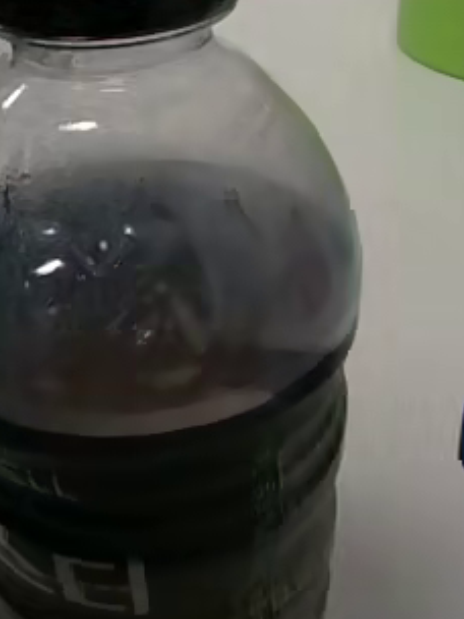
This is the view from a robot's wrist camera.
depth from camera for the PET bottle at (133,567)
Use a full sentence.
=> The camera is separated from the PET bottle at (133,567) by 4.5 inches.
Depth to the surface at (387,137), please. Use a full sentence.
=> The camera sees the surface at (387,137) at a depth of 16.0 inches.
Work out how far the surface at (167,123) is from the camera's viewpoint. Use a full sentence.
=> The surface at (167,123) lies at roughly 3.7 inches from the camera.
Depth estimate for the surface at (281,55), please. Use a full sentence.
=> The surface at (281,55) appears at a camera distance of 19.4 inches.
Can you measure the PET bottle at (133,567) to the surface at (7,151)? Use a full sentence.
=> The estimated distance from the surface at (7,151) to the PET bottle at (133,567) is 2.3 inches.
Taking the surface at (7,151) as the reference, how far behind it is the surface at (212,585) in depth? Use a full sentence.
=> Along the viewing axis, the surface at (212,585) lies beyond the surface at (7,151) by 1.0 inches.
